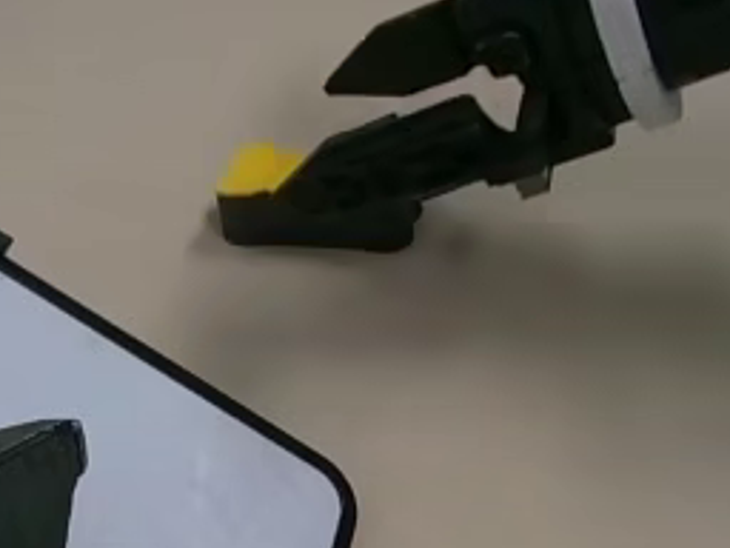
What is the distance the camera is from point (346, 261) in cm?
42.3

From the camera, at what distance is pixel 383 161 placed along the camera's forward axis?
37.4cm

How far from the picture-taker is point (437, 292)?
0.403 metres

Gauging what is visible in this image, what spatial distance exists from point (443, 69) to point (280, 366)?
0.370ft

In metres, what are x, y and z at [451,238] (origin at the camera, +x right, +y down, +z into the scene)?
(0.033, -0.013, 0.426)

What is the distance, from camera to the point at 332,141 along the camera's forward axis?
15.22 inches

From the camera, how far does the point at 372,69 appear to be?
0.387 meters

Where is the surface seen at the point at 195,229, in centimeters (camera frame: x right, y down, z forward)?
(-6.7, -1.7, 44.6)

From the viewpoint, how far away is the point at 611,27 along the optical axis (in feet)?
1.071

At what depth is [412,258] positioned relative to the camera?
0.420 meters

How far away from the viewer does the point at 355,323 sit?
1.296 feet

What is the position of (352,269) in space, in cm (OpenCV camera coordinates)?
(-0.5, -0.1, 41.8)

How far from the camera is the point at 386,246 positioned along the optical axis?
0.421m
